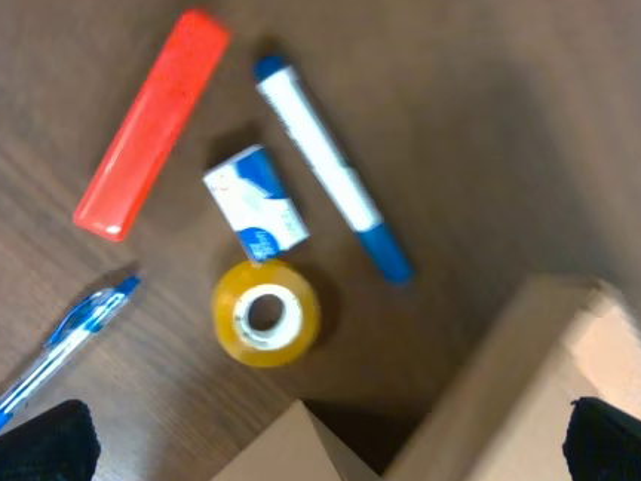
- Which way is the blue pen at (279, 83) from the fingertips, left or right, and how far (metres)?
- 0.028 m left
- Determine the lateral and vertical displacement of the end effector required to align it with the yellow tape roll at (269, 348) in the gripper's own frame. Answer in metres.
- 0.036 m left; 0.086 m down
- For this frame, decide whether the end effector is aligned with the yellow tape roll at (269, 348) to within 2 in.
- no
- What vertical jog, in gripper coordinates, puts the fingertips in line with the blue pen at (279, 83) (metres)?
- 0.044 m up
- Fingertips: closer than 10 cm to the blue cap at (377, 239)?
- no
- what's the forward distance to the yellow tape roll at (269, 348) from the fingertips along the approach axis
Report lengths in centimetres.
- 13.8 cm
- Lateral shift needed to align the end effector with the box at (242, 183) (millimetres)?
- 46 mm left
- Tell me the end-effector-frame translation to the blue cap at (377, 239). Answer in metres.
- 0.023 m right; 0.039 m down; 0.174 m forward
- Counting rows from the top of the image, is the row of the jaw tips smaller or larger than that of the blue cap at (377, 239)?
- larger
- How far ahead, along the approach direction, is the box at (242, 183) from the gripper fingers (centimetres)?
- 15.6 cm
